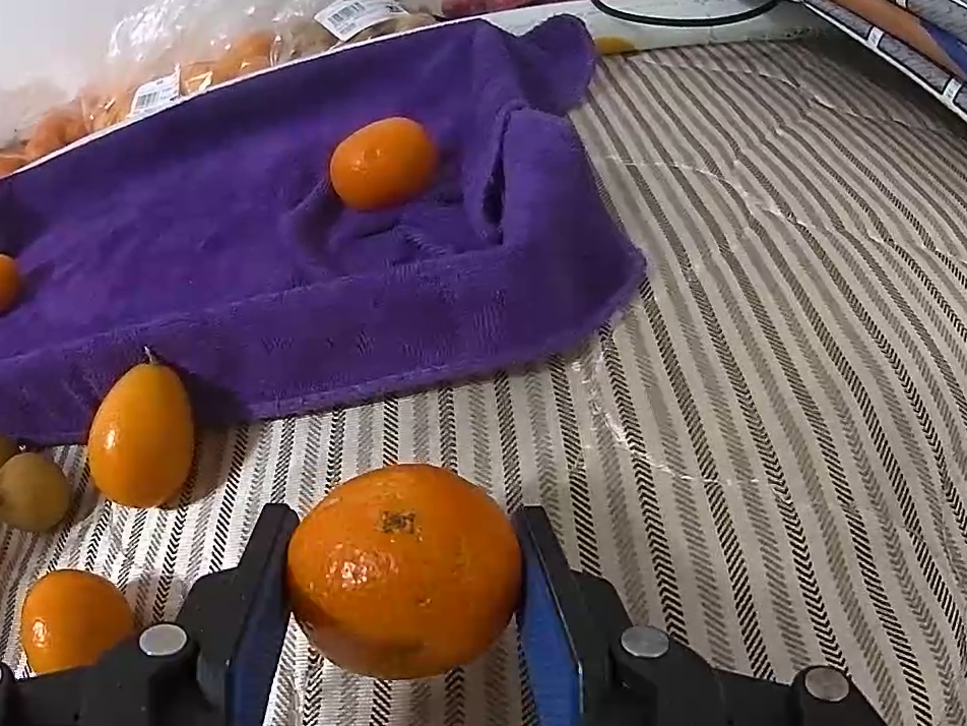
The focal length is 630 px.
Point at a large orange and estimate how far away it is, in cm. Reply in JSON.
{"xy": [404, 563], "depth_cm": 9.1}
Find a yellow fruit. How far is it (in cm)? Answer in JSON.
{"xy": [139, 449], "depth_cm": 15.8}
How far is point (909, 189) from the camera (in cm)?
17.3
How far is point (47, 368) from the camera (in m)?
0.182
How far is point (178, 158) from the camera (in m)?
0.336
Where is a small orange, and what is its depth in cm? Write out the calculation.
Pixel: (382, 165)
Edge pixels: (334, 189), (432, 140)
Span in pixels = sqrt((432 - 334)^2 + (189 - 140)^2) = 110 px
Actual span ≈ 4.1 cm
Depth = focal length * actual span / span in pixels = 630 * 4.1 / 110 = 23.5 cm
